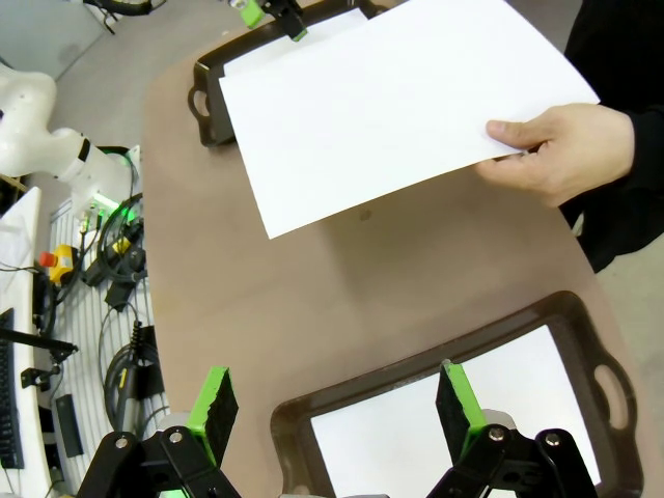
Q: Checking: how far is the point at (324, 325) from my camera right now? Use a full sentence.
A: The point at (324, 325) appears at a camera distance of 16.4 inches.
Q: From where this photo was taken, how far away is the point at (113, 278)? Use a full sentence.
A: The z-distance from the camera to the point at (113, 278) is 25.0 inches.
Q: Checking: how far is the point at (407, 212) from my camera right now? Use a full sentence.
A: The point at (407, 212) appears at a camera distance of 16.6 inches.
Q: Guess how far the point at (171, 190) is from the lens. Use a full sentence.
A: The camera is separated from the point at (171, 190) by 22.1 inches.
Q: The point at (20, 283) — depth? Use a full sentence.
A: The point at (20, 283) has a depth from the camera of 28.4 inches.
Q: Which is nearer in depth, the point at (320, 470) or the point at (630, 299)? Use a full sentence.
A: Weighing the point at (320, 470) against the point at (630, 299) for camera distance, the nearer is the point at (320, 470).
